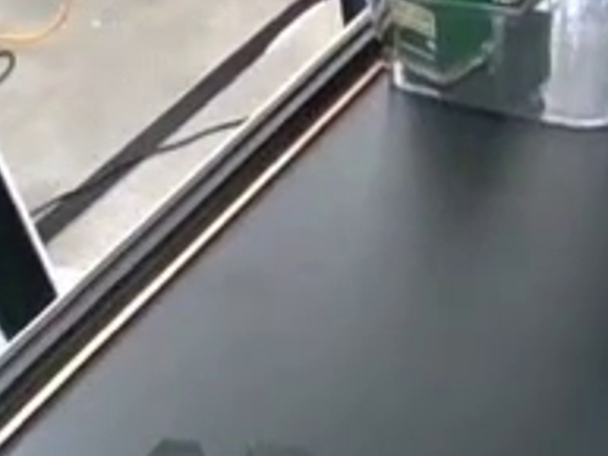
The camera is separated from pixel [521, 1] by 54cm.
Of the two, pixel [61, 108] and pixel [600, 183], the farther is pixel [61, 108].
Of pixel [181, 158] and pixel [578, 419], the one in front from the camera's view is pixel [578, 419].
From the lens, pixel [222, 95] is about 224cm away.
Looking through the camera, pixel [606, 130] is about 57cm away.
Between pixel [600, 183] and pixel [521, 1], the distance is 10cm.
